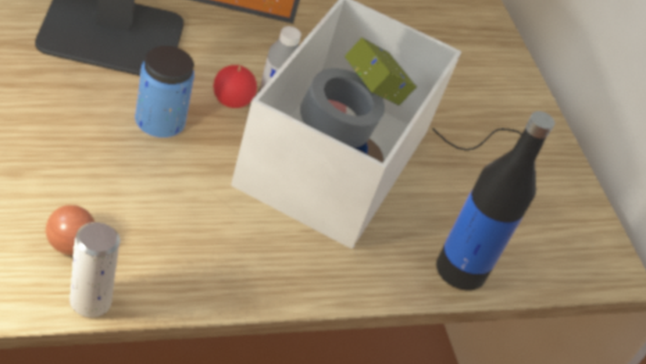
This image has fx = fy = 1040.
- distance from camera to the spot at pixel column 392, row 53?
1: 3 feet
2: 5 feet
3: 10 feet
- 2
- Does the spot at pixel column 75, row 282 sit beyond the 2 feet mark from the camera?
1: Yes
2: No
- 1
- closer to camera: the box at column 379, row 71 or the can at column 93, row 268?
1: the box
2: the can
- 2
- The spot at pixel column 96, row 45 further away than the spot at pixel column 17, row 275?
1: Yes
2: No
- 1
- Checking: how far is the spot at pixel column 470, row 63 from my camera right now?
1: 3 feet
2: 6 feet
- 2
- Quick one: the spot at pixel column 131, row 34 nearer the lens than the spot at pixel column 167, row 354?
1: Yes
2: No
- 1
